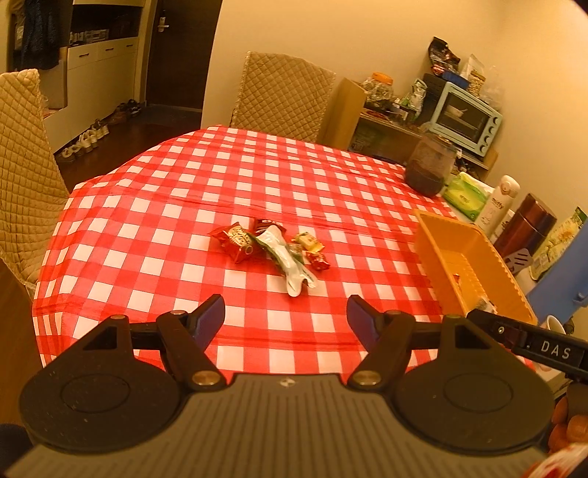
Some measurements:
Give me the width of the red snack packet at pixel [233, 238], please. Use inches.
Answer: approx. 2.1 in
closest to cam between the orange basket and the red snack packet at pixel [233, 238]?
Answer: the red snack packet
